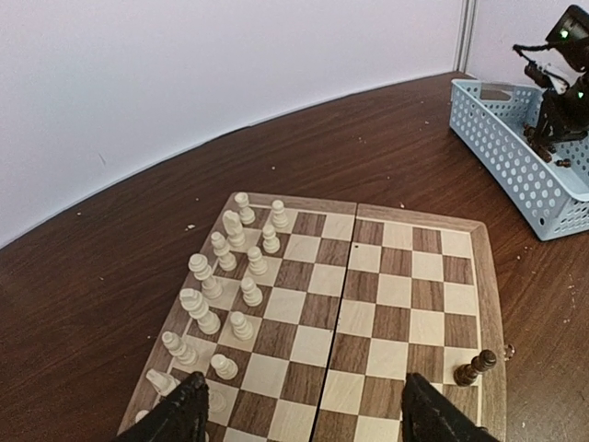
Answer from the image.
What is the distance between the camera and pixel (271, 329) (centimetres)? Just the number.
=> 23.7
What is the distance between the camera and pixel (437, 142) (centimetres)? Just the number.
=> 44.3
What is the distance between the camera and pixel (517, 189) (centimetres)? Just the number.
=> 32.5
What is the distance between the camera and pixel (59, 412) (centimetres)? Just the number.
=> 20.1
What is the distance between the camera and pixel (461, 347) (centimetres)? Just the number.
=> 21.1
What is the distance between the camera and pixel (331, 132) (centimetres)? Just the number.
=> 47.2
